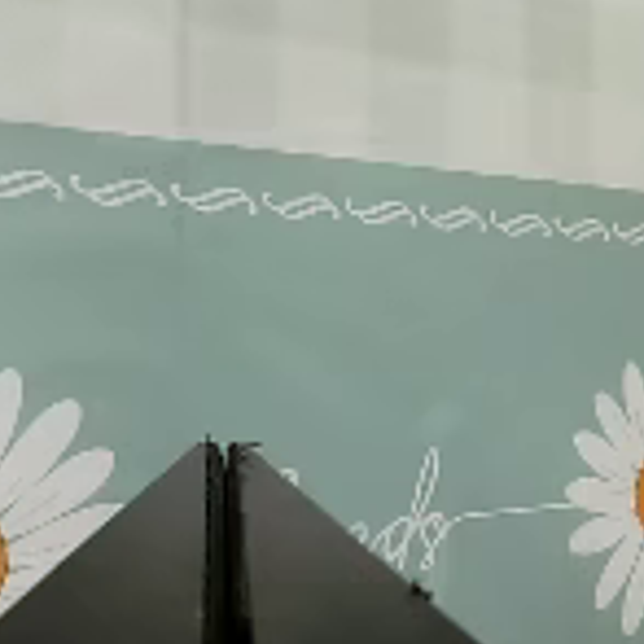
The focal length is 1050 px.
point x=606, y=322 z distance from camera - 0.455 m.
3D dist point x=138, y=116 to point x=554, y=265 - 0.190 m.
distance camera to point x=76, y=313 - 0.321 m.
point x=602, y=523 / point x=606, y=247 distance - 0.116 m.
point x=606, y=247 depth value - 0.456 m.
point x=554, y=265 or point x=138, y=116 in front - Point x=138, y=116.
